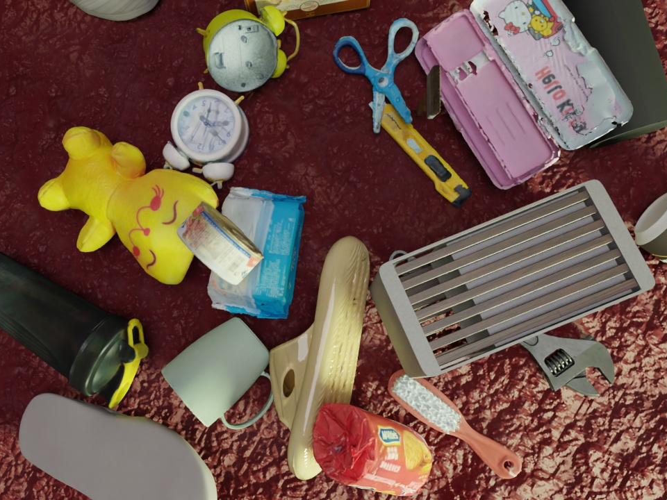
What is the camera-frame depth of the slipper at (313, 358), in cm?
69.7
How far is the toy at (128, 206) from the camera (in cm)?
72.8
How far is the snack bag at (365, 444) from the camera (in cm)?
64.9
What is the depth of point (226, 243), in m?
0.632
